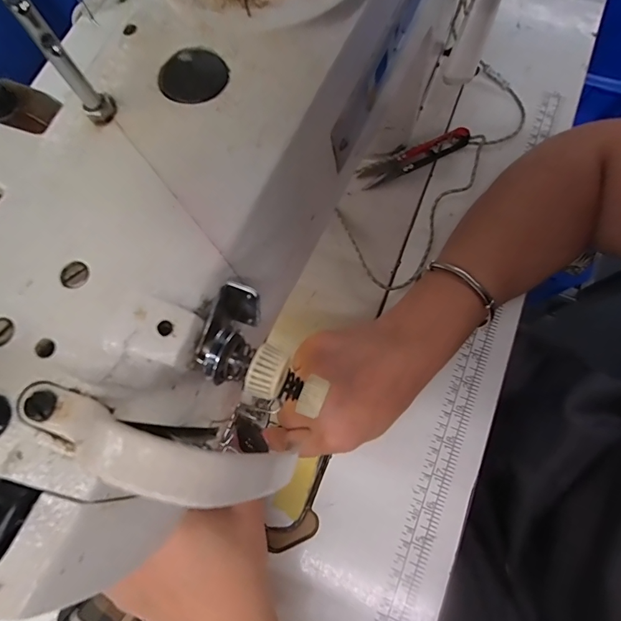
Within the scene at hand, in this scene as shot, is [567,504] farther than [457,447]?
Yes

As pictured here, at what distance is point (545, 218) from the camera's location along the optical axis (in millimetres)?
278

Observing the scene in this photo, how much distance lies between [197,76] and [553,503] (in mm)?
431

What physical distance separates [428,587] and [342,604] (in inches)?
2.50

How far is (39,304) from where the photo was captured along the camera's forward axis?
10.3 centimetres

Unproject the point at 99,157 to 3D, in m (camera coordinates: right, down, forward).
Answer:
(-0.063, -0.046, 0.116)

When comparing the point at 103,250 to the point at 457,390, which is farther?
the point at 457,390

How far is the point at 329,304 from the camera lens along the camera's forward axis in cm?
33.2

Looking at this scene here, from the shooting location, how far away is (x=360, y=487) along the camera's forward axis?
0.963 ft

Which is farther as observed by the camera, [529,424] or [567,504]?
[529,424]

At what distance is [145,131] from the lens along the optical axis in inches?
4.56

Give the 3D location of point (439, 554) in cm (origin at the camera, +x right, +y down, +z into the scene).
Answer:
(9.5, 17.9, 27.5)

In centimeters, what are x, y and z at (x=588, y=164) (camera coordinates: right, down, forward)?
(20.0, -10.5, 26.6)

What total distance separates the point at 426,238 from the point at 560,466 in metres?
0.25

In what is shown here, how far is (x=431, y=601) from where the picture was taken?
0.27 meters

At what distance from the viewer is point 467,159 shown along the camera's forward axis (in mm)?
362

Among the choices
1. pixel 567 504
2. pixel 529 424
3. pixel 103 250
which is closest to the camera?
pixel 103 250

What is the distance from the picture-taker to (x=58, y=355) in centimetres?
9.9

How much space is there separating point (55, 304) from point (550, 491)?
0.42m

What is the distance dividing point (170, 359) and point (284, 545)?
246mm

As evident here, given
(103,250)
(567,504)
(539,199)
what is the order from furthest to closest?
(567,504), (539,199), (103,250)

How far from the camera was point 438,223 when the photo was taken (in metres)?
0.35

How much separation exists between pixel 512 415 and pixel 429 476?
156 millimetres
